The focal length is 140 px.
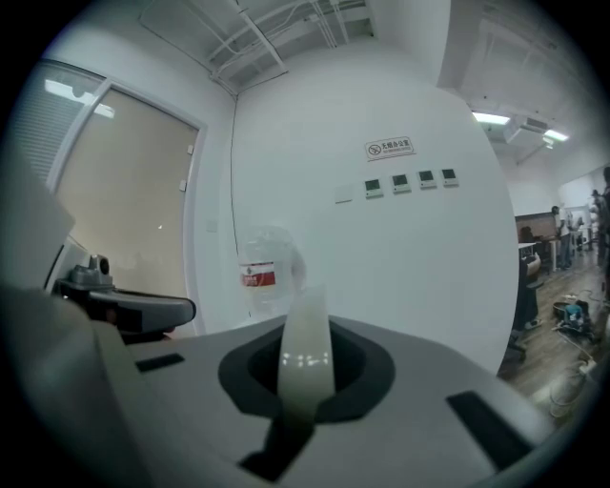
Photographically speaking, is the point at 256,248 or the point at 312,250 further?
the point at 312,250

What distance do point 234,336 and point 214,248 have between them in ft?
4.003

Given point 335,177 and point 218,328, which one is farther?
point 218,328

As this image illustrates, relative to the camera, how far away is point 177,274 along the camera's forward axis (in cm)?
81.6

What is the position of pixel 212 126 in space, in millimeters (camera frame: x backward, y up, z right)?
(-1043, 1180, -952)

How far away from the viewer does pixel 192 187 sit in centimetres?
92.8

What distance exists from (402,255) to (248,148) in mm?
1337

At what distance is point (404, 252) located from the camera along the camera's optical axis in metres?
0.579

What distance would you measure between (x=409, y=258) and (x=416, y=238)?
0.096 metres

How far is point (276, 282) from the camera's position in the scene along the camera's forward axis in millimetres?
619

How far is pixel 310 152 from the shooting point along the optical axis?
78.7 cm

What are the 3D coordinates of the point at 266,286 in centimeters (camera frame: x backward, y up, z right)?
(-59.6, -18.6, -17.5)

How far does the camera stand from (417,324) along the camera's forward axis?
0.526m

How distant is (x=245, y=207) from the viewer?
98.9 cm

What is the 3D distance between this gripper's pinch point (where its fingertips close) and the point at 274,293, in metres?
0.548

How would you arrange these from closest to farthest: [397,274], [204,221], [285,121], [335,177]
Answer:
[397,274], [335,177], [285,121], [204,221]

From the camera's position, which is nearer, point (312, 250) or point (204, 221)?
point (312, 250)

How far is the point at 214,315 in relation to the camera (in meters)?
0.954

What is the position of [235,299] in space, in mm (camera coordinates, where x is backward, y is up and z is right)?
(-988, -429, -540)

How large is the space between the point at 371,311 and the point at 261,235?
0.623m

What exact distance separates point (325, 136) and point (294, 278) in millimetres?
871

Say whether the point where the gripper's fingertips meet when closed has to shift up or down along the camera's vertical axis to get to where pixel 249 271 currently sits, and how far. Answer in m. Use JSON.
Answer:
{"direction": "down", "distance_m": 0.069}

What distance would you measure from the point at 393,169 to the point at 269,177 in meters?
0.752

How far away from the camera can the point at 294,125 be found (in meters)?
0.845

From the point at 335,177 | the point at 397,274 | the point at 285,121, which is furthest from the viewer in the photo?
the point at 285,121

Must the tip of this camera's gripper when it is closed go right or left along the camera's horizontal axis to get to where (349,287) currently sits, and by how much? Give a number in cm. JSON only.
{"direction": "right", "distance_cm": 21.7}

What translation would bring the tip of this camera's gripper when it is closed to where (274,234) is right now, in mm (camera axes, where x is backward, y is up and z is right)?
(-498, 90, -134)
